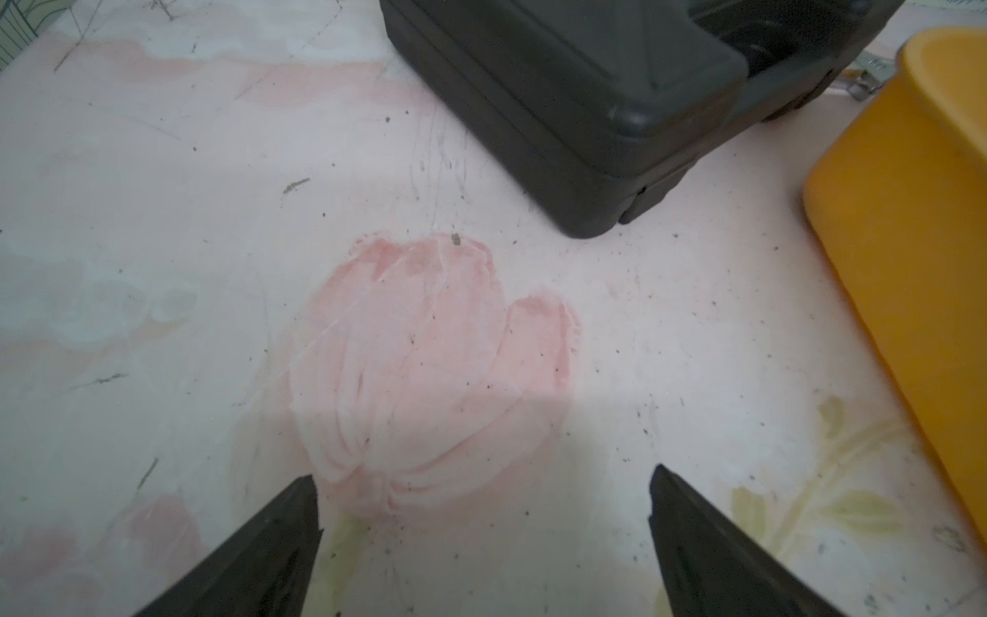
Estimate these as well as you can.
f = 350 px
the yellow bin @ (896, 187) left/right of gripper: Right
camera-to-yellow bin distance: 13cm
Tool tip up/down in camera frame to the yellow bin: Up
